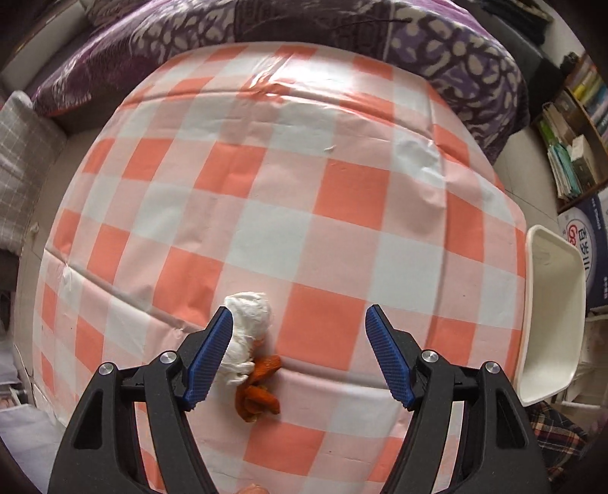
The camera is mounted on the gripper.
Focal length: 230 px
Camera-to-point at <418, 198> range?
Answer: 7.0 in
Compare the depth of the point at <422, 102> and the point at <264, 250>; which is closer to the camera?
Answer: the point at <264, 250>
Compute the depth of the point at <327, 110> in camera coordinates.
Answer: 7.9 in
Work out whether the point at <133, 179> or the point at <450, 292> is the more distant one.
Answer: the point at <133, 179>
